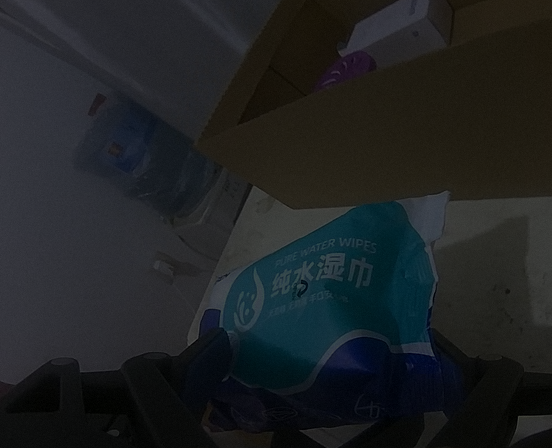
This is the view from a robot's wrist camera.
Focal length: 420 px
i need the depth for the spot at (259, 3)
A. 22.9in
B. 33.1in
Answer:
A
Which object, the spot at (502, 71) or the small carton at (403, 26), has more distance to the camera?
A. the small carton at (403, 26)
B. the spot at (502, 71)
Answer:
A
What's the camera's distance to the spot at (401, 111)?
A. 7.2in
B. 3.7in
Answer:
A
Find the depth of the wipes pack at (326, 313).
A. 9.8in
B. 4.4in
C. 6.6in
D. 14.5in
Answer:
B
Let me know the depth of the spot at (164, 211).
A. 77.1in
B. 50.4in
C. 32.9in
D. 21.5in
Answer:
B
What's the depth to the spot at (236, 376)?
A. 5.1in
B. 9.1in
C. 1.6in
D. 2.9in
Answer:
A
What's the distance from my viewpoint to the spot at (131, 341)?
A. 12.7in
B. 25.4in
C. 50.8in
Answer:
C
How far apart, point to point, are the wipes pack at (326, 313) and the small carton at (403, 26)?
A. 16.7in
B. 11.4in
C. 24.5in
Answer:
B
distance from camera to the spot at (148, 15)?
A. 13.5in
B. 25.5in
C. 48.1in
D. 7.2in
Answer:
B
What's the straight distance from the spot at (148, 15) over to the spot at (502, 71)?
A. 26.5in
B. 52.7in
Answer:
A
